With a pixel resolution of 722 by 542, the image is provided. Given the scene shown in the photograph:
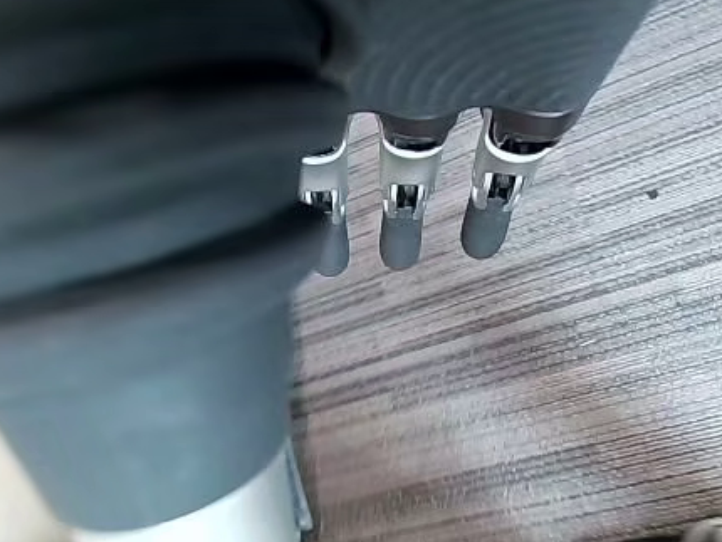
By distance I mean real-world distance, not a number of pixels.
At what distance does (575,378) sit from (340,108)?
0.48 m

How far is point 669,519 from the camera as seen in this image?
41.3cm

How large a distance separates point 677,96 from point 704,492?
40.2 centimetres

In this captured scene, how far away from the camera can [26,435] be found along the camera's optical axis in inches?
2.24

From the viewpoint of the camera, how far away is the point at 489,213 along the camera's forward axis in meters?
0.16

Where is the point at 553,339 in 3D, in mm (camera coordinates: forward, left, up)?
(504, -192, -70)

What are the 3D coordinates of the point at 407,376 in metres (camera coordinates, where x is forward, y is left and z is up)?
(0.548, -0.051, -0.117)

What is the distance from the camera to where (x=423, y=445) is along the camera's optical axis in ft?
1.68

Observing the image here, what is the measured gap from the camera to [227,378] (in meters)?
0.06

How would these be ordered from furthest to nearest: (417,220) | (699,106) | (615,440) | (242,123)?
(699,106), (615,440), (417,220), (242,123)

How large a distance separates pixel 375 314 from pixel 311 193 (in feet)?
1.55

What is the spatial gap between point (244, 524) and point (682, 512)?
0.48 metres

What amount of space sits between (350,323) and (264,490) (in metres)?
0.54

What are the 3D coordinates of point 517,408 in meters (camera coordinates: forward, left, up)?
(0.491, -0.154, -0.136)

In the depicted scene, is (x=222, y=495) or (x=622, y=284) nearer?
(x=222, y=495)

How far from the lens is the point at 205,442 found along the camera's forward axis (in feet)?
0.20

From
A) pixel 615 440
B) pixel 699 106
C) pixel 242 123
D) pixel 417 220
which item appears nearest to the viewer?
pixel 242 123

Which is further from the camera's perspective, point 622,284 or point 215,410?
point 622,284

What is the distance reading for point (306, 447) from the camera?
0.56 meters

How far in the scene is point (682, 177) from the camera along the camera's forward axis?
1.710 ft

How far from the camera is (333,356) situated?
596 millimetres

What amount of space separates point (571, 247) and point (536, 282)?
0.170 feet

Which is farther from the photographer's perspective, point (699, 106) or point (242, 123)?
point (699, 106)
